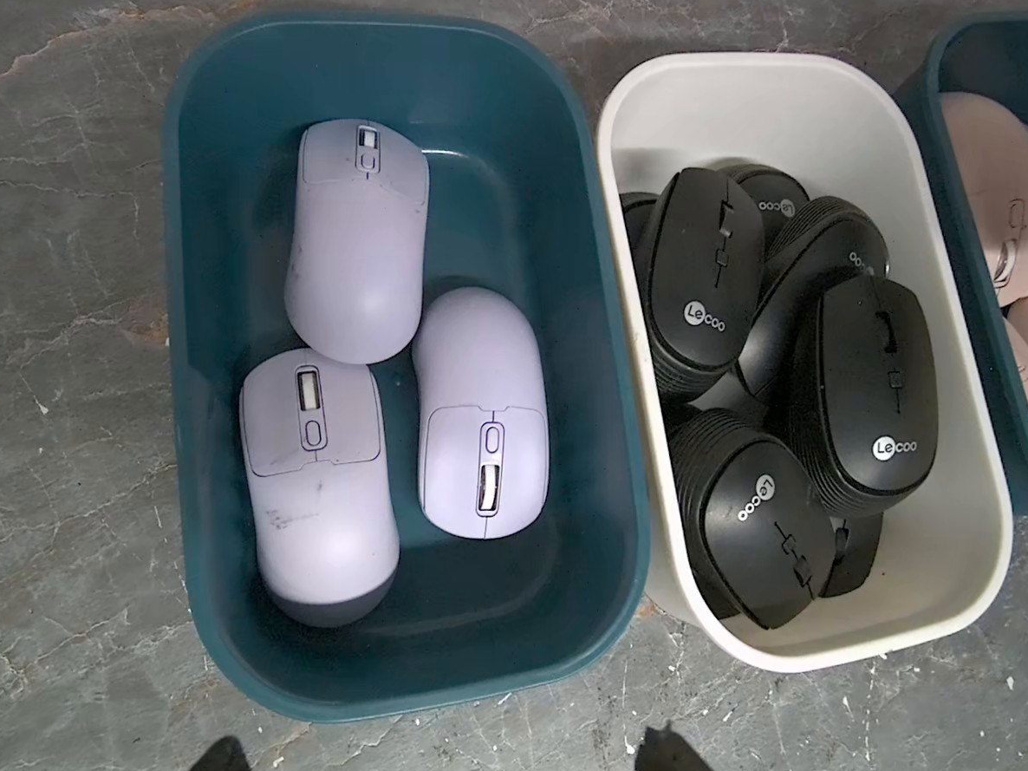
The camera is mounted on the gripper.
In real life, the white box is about 249 mm long.
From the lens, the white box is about 289 mm away.
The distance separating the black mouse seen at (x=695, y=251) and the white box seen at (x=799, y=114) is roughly 111 mm.
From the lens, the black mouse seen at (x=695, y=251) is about 249 mm away.
